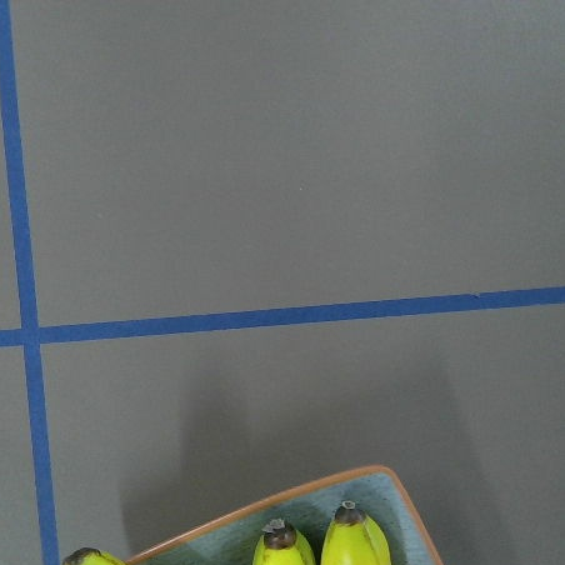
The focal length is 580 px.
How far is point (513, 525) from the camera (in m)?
0.360
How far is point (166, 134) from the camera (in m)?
0.345
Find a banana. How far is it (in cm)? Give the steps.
Location: (355, 556)
Opposite edges: (323, 550), (388, 550)
Size in the image = 388 - 323 = 65 px
Real size ~ 3.3 cm
Depth = focal length * real size / size in the image = 580 * 3.3 / 65 = 29.4 cm
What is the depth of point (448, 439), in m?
0.357
